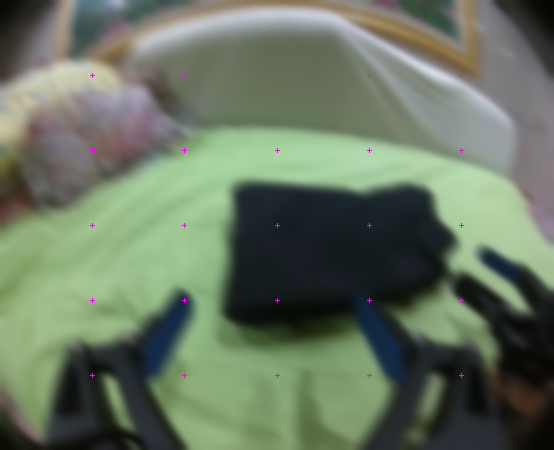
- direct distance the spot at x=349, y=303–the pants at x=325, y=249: 50 mm.
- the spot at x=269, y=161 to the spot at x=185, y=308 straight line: 344 mm.
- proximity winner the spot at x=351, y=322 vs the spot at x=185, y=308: The spot at x=185, y=308.
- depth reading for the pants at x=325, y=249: 172 mm.
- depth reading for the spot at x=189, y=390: 128 mm.
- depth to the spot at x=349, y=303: 162 mm.
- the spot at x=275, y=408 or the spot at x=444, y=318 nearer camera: The spot at x=275, y=408.
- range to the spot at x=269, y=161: 397 mm.
